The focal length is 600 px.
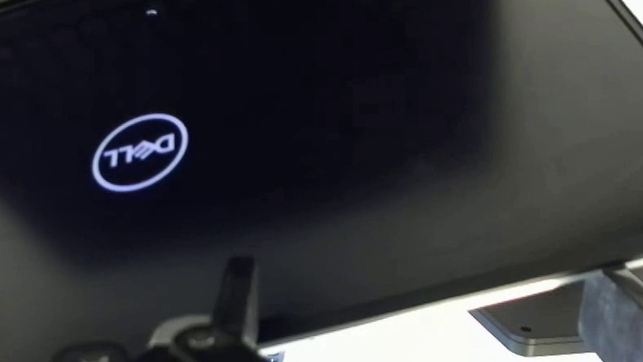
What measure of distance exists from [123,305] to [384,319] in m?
0.076

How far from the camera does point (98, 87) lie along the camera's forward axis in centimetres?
23.6

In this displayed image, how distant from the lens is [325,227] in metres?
0.176

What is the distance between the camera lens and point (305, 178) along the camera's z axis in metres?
0.188

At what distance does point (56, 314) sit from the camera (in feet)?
0.570

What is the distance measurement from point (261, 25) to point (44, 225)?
11.1cm

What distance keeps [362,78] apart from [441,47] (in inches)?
1.15

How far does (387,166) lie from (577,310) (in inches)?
8.42

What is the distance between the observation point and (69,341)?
0.167m

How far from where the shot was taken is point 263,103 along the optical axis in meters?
0.213

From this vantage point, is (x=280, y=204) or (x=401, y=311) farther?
(x=280, y=204)

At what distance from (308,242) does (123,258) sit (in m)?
0.058

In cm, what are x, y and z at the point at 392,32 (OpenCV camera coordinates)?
(2.6, -5.4, 22.3)

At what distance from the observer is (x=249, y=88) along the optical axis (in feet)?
0.718

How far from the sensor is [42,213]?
19.9 centimetres

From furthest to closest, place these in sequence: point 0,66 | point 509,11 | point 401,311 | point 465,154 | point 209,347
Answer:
point 0,66
point 509,11
point 465,154
point 401,311
point 209,347

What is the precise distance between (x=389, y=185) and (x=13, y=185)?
5.22 inches

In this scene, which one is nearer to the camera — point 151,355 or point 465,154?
point 151,355

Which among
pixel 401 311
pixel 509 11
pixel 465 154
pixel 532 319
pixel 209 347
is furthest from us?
pixel 532 319

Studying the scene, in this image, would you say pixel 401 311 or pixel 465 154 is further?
pixel 465 154

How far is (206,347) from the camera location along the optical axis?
0.361ft

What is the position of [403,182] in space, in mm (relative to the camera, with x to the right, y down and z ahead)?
(25, 0, 181)

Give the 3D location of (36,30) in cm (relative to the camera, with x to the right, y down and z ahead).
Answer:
(-12.8, -6.7, 27.0)
